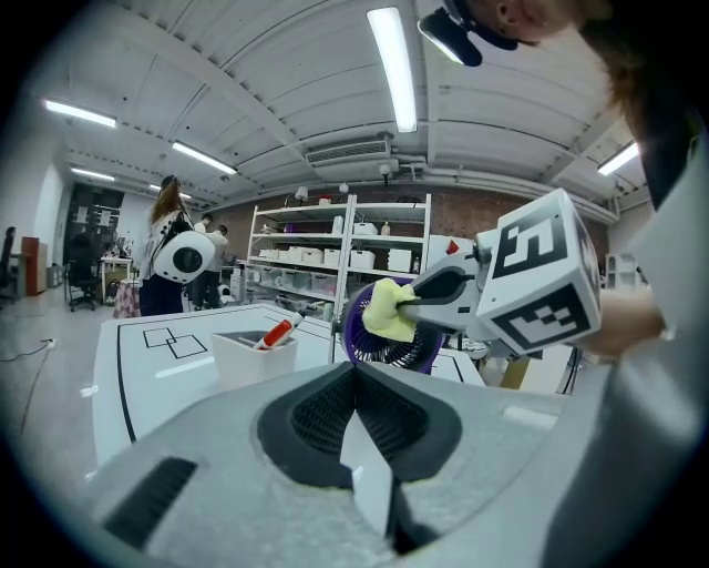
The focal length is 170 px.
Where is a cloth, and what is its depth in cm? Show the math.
Pixel: (386, 307)
Edges: (385, 337), (400, 286)
Size in pixels = sqrt((400 - 385)^2 + (337 - 286)^2) = 53 px
Actual size: about 6.9 cm
Depth = focal length * actual size / size in pixels = 170 * 6.9 / 53 = 22.1 cm
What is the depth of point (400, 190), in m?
2.587
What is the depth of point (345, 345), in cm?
21.1
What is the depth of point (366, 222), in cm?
277.0
